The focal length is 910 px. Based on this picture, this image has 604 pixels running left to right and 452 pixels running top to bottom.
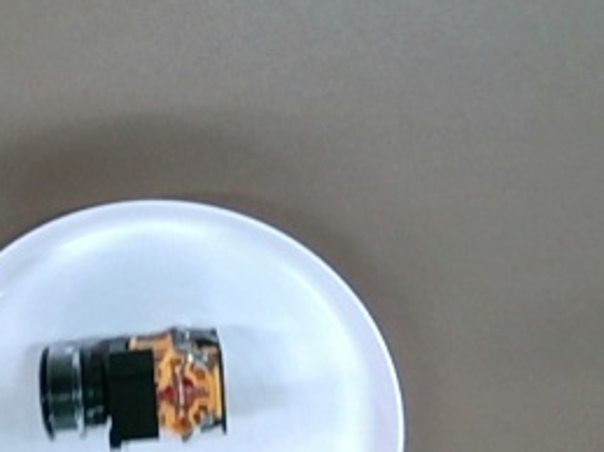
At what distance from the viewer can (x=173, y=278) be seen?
1.100 ft

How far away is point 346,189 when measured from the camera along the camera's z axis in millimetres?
342

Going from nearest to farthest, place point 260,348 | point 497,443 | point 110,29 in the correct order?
1. point 110,29
2. point 260,348
3. point 497,443

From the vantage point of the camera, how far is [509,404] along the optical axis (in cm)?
36.5

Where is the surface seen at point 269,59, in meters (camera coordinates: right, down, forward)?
(-0.013, -0.059, 0.330)

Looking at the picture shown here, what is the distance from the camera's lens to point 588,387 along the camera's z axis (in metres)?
0.368

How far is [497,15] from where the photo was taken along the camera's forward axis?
338mm

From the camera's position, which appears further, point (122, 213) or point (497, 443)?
point (497, 443)

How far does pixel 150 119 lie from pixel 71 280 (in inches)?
2.62

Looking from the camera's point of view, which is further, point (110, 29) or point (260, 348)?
point (260, 348)

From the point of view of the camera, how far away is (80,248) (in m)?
0.327

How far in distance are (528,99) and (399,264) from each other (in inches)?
2.93

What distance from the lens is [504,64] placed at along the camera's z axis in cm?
34.1

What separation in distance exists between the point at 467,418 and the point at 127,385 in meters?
0.138

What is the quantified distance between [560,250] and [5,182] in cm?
20.9

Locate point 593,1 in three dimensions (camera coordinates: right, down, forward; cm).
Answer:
(10.0, -7.8, 34.2)

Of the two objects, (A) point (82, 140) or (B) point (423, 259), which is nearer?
(A) point (82, 140)

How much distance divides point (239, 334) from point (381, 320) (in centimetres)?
5.5

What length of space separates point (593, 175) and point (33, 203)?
20.6 centimetres

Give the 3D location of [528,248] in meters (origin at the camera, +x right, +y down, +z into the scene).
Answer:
(0.083, 0.009, 0.355)

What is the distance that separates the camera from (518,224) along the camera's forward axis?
0.353m

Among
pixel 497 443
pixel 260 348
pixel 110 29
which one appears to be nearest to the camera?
pixel 110 29

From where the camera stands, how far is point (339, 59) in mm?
333
